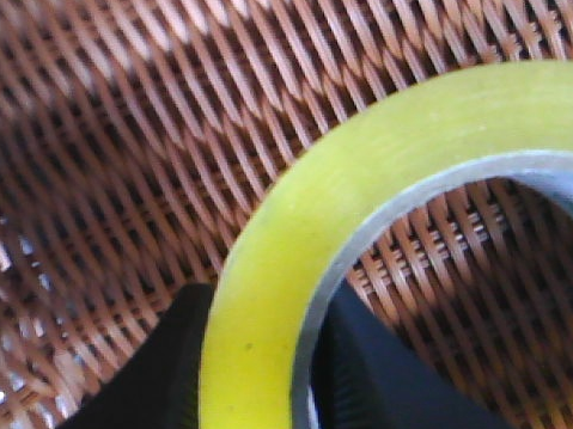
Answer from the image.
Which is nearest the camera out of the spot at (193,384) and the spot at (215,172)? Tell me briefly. The spot at (193,384), it seems.
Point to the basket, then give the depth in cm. (74,122), 15.5 centimetres
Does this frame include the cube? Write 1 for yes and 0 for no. 0
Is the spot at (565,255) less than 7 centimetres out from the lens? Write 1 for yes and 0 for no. 0
